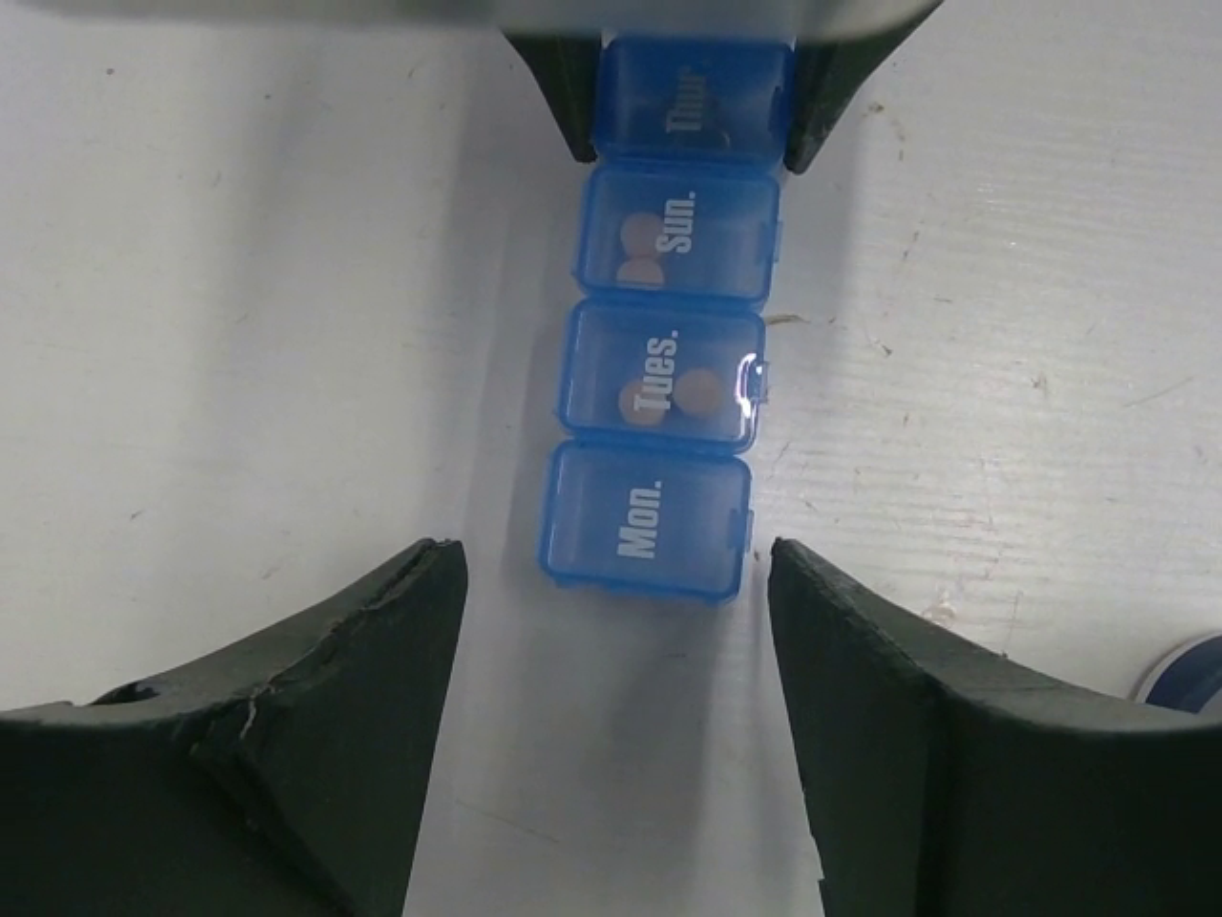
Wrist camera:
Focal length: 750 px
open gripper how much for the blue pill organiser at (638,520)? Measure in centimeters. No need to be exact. Close to 3 cm.
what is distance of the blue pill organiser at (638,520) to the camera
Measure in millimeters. Its depth is about 144 mm.
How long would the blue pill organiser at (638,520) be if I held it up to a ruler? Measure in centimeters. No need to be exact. Around 4 cm long.
